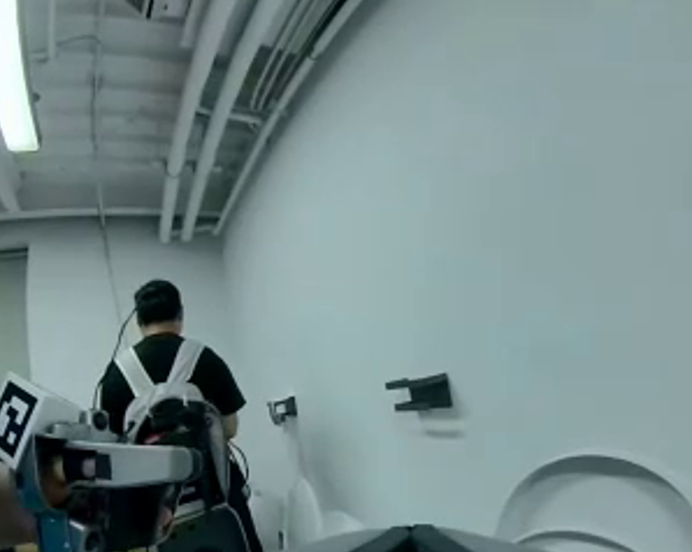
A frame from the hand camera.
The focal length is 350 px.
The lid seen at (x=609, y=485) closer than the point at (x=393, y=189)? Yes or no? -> yes
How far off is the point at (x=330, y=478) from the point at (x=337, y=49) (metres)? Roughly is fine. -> about 1.9 m
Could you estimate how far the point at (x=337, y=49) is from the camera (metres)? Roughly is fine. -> about 1.4 m
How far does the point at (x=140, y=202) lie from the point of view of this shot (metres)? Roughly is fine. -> about 2.7 m
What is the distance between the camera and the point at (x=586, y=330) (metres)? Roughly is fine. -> about 0.6 m
